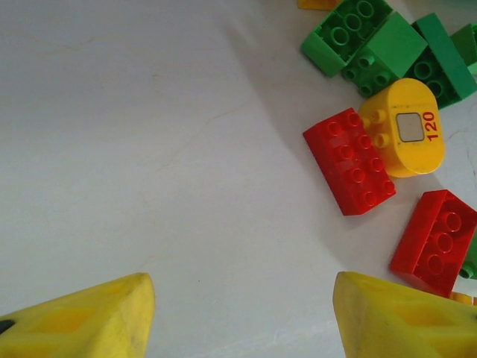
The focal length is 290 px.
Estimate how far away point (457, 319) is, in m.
0.062
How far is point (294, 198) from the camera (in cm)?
19.2
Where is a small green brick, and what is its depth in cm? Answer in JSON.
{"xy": [355, 20], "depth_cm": 20.1}
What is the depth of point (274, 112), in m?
0.198
